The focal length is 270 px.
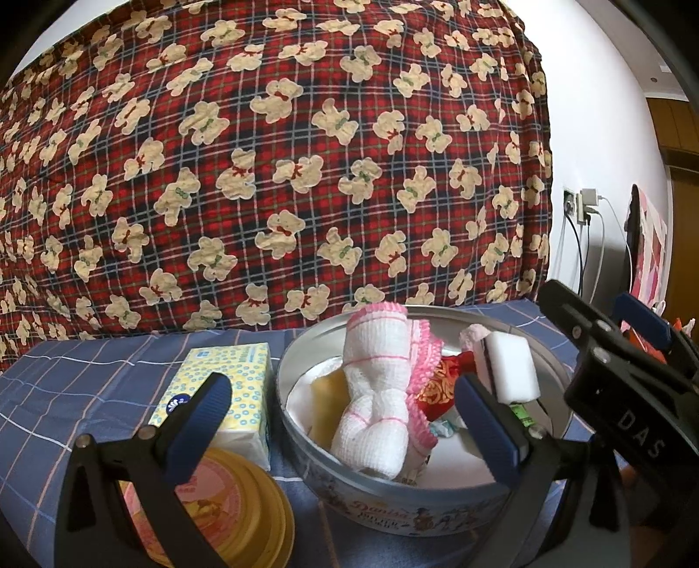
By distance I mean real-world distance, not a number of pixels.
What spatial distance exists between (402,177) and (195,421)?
443mm

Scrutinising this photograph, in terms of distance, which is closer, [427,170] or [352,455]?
[352,455]

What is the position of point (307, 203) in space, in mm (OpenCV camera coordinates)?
(-51, -141, 376)

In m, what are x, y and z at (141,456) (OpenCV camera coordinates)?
(-0.057, 0.045, 0.050)

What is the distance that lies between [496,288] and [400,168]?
13.21 inches

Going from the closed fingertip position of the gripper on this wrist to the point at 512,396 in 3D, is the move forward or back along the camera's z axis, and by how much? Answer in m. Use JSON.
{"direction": "forward", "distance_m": 0.026}

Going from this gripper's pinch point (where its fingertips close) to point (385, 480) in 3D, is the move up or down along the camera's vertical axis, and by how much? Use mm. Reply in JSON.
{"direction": "down", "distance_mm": 52}

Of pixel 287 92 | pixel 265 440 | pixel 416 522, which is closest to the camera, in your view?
pixel 416 522

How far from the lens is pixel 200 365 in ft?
0.732

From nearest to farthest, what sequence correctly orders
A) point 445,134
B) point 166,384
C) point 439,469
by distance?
point 439,469, point 166,384, point 445,134

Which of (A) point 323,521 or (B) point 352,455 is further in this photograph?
(A) point 323,521

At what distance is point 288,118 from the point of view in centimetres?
31.8

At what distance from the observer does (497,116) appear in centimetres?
37.7

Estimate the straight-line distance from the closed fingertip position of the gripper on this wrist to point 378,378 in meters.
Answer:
0.022

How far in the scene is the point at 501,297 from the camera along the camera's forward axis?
535 mm

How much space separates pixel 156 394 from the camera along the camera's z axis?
0.806 feet

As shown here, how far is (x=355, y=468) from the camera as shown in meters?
0.111

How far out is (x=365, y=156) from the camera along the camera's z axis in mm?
373

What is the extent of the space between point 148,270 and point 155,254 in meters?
0.028

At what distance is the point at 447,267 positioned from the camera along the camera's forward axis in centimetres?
47.6

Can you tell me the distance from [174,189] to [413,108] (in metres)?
0.407

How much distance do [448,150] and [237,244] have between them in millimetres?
397

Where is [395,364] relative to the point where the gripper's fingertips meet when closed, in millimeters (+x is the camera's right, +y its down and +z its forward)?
(28, 0, 6)

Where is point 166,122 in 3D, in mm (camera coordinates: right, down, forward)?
(-257, -260, 264)

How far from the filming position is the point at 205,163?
0.307 metres

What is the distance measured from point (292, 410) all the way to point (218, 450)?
0.094 m

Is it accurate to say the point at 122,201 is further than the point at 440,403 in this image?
Yes
